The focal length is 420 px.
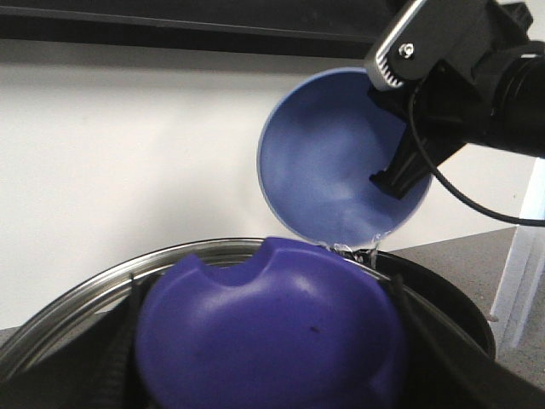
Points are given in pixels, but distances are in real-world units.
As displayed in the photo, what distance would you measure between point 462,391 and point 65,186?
1.456ft

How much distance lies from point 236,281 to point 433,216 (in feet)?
2.166

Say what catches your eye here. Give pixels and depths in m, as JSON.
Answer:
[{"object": "light blue bowl", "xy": [328, 163], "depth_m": 0.362}, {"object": "purple-blue lid knob", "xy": [272, 333], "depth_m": 0.088}]

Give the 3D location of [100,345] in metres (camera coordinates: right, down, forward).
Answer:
(-0.030, 0.027, 0.073)

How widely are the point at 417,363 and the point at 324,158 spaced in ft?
0.942

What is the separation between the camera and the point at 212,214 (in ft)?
1.708

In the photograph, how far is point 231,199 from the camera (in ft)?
1.720

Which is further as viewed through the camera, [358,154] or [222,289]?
[358,154]

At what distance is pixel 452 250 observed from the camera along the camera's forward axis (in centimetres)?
69.0

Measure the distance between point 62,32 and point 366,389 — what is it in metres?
0.348

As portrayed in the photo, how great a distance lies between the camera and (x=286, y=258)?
0.321ft

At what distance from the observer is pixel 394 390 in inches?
3.28

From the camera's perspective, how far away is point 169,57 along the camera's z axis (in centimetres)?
43.4

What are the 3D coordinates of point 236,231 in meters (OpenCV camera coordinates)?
(-0.048, 0.057, 0.545)

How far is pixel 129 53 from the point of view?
41.6cm

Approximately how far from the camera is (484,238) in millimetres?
737

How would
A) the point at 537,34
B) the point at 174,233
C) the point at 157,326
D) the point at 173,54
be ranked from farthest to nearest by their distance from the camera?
the point at 537,34 → the point at 174,233 → the point at 173,54 → the point at 157,326

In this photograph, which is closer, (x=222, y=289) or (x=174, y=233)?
(x=222, y=289)
